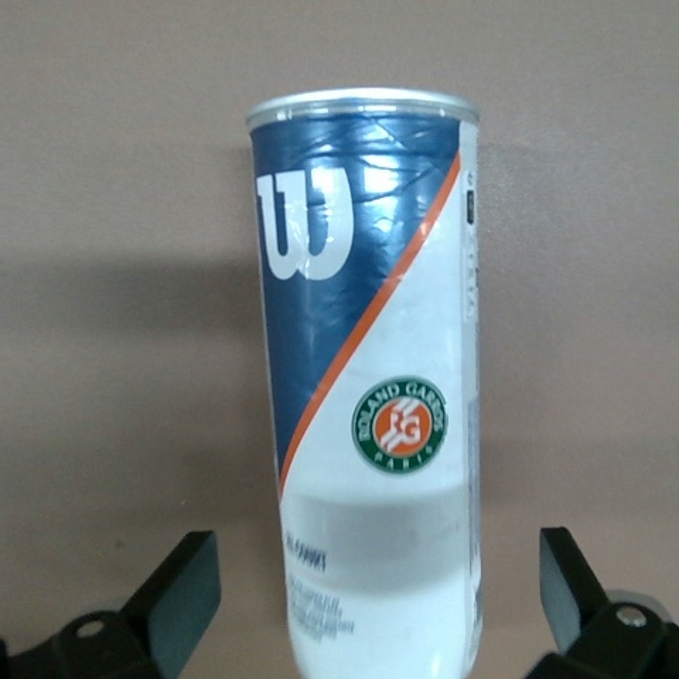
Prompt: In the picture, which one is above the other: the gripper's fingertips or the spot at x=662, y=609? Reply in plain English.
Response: The gripper's fingertips appear above the spot at x=662, y=609 in the picture.

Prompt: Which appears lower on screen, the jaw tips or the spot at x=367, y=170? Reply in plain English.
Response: In the picture, the jaw tips appear lower than the spot at x=367, y=170.

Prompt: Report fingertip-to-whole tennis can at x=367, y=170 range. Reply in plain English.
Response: 10.7 cm in a straight line.

